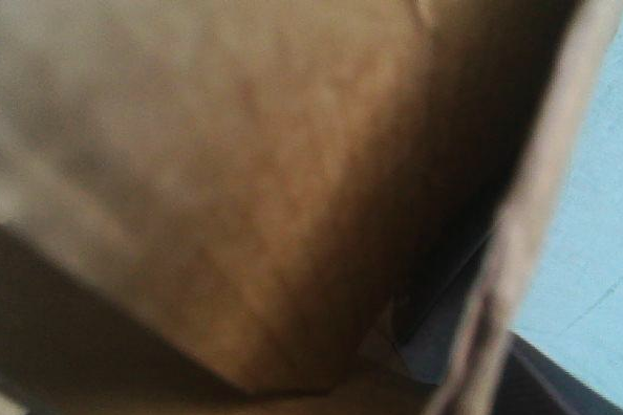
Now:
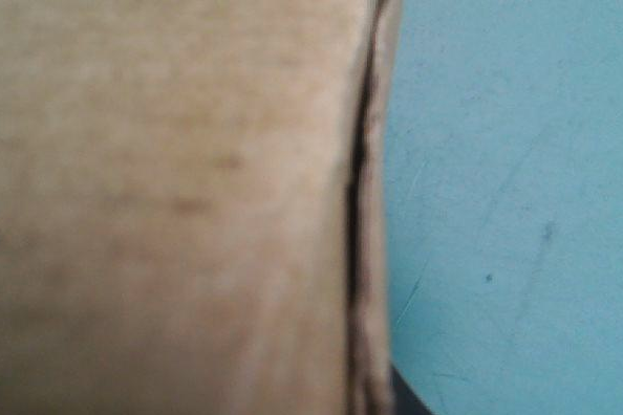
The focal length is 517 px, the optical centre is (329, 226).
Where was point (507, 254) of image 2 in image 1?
out of view
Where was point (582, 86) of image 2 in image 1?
out of view
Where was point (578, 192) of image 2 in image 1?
out of view
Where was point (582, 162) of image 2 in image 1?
out of view
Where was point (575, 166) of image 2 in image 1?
out of view
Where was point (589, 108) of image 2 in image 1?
out of view
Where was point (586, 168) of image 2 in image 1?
out of view
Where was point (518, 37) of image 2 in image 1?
out of view
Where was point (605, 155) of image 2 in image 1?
out of view
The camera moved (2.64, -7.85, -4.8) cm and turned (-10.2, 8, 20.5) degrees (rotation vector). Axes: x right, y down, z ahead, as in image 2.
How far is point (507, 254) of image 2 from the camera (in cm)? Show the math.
Match in image 1: out of view, so can't triangulate
Estimated depth ≈ 26.1 cm
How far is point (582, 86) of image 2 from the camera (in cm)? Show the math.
Match in image 1: out of view, so can't triangulate
Estimated depth ≈ 26.4 cm
